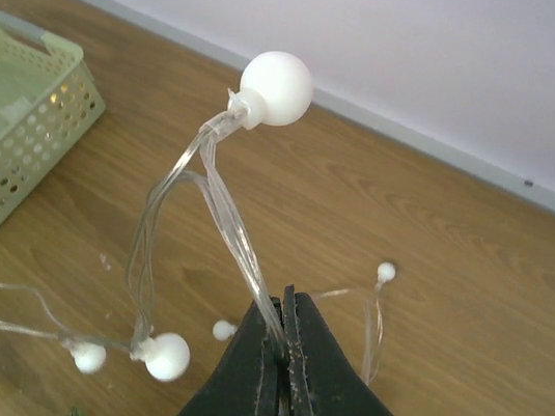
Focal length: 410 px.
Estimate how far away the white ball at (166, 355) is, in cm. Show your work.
Physical span ≈ 3.5 cm
Opposite edges: (153, 342), (183, 372)
Apparent span = √((183 - 153)² + (372 - 342)²) = 42 px
Depth = focal length · physical span / apparent span = 410 · 3.5 / 42 = 34.2 cm
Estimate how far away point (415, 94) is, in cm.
41.6
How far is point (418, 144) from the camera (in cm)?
44.3
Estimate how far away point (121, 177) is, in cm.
43.1
